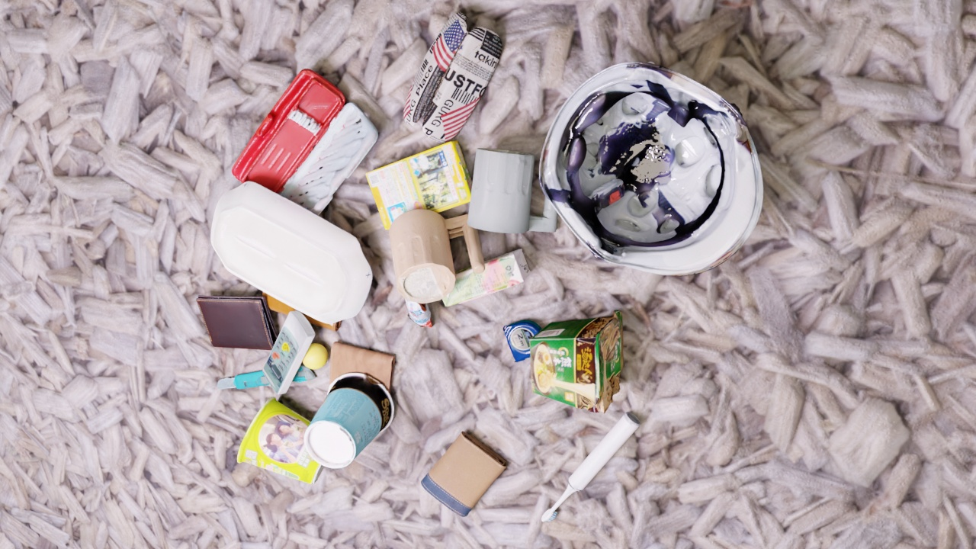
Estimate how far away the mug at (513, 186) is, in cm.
93.5
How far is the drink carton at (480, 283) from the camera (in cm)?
98.0
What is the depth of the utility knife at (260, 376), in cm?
113.6
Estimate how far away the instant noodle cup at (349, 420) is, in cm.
103.5
